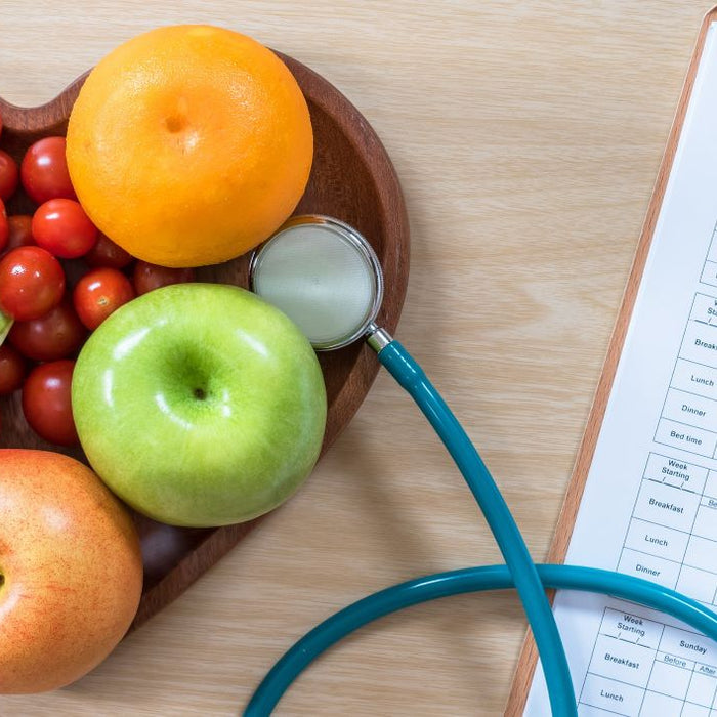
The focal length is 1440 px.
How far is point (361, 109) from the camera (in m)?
0.511
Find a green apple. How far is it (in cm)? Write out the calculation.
Position in the image: (199, 405)
Endpoints: (78, 362), (320, 446)
Size in pixels = √((320 − 78)² + (446 − 362)²) = 256 px
Actual size ≈ 7.9 cm
Distance from the camera = focal length × actual size / size in pixels = 1440 × 7.9 / 256 = 44.4 cm
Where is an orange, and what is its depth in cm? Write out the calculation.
Position in the image: (190, 144)
Endpoints: (79, 196), (300, 93)
Size in pixels = √((300 − 79)² + (196 − 93)²) = 244 px
Actual size ≈ 7.5 cm
Distance from the camera = focal length × actual size / size in pixels = 1440 × 7.5 / 244 = 44.3 cm
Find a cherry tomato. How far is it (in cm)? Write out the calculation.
Position in the image: (50, 402)
Endpoints: (46, 364), (54, 443)
Size in pixels = √((54 − 46)² + (443 − 364)²) = 79 px
Actual size ≈ 2.7 cm
Distance from the camera = focal length × actual size / size in pixels = 1440 × 2.7 / 79 = 49.2 cm
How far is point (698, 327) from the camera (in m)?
0.505
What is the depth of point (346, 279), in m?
0.490
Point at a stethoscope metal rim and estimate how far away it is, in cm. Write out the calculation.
Position in the image: (356, 246)
Endpoints: (290, 218), (374, 326)
Size in pixels = √((374 − 290)² + (326 − 218)²) = 137 px
Actual size ≈ 4.7 cm
Distance from the camera = focal length × actual size / size in pixels = 1440 × 4.7 / 137 = 49.4 cm
